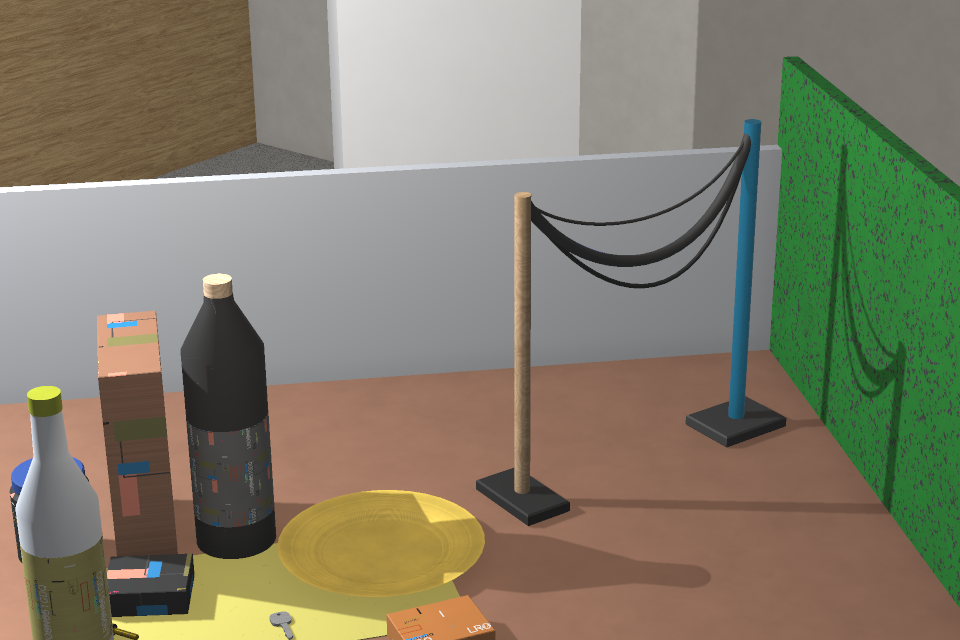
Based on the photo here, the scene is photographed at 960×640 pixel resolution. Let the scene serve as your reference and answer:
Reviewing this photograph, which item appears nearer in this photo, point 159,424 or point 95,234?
point 159,424

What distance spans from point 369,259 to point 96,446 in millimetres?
418

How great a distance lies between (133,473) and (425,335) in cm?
58.3

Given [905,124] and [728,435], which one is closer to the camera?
[728,435]

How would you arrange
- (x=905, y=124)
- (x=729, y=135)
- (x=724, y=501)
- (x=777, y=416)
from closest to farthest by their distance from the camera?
(x=724, y=501) < (x=777, y=416) < (x=905, y=124) < (x=729, y=135)

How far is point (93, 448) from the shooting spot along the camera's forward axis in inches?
83.57

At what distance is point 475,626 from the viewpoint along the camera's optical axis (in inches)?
67.23

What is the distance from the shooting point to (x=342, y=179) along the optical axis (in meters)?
2.186

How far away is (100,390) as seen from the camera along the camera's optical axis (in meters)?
1.758

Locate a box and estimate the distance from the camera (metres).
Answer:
(150,584), 1.781 metres

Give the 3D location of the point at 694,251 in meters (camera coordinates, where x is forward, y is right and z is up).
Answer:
(2.299, 0.285, 0.091)

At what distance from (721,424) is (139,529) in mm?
732

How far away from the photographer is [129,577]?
1794 mm

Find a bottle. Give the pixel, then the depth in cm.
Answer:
[228, 428], 181.7 cm

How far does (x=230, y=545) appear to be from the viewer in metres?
1.873

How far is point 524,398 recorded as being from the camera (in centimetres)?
193.1

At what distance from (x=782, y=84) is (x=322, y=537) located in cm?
85.3

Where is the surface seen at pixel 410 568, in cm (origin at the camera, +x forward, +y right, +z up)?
(185.2, -7.4, -26.6)

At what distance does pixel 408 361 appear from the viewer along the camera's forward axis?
2.300m
